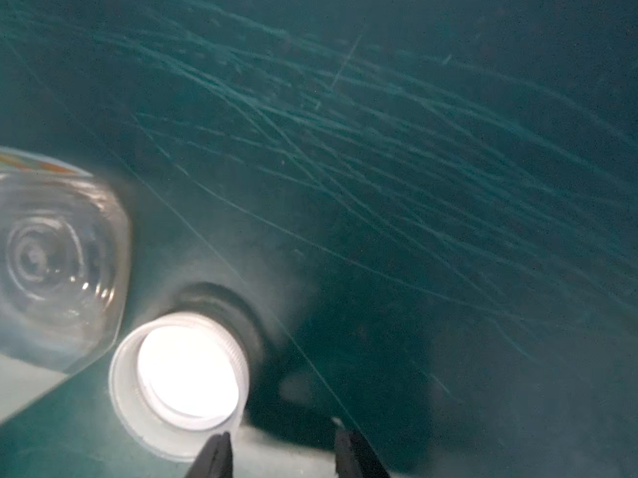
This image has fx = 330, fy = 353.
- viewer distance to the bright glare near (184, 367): 0.106 metres.
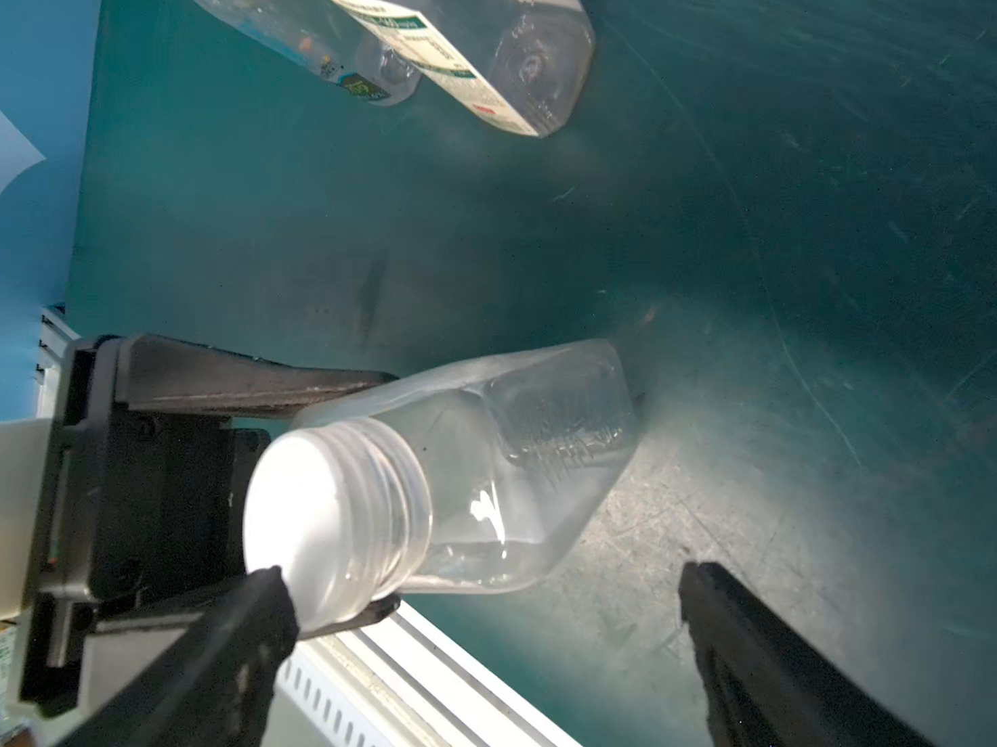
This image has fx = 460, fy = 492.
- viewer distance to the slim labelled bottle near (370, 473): 0.099 metres.
